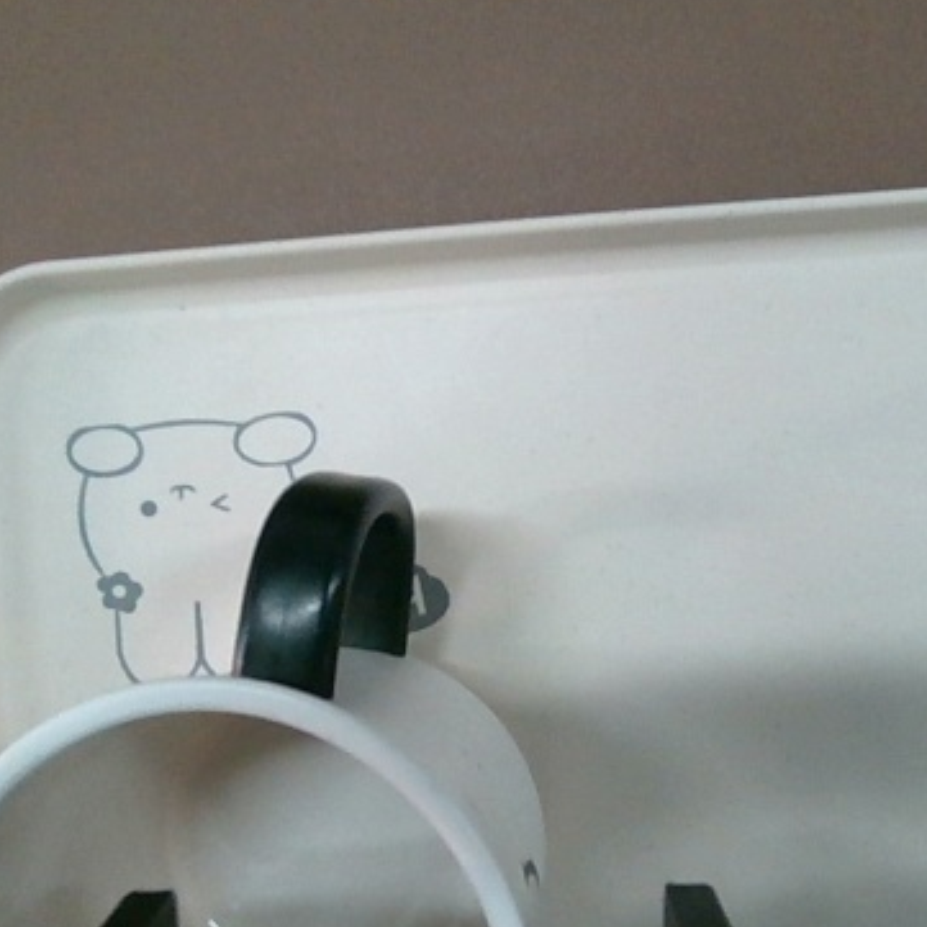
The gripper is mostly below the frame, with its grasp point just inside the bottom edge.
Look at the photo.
The handle at x=332, y=568 sits 2.4 inches from the gripper's fingertips.
Along the gripper's pointing direction, the cup at x=332, y=807 lies ahead of the fingertips by 2.3 inches.
Compared with the fingertips, the cup at x=332, y=807 sits off to the side by 0.9 inches left.
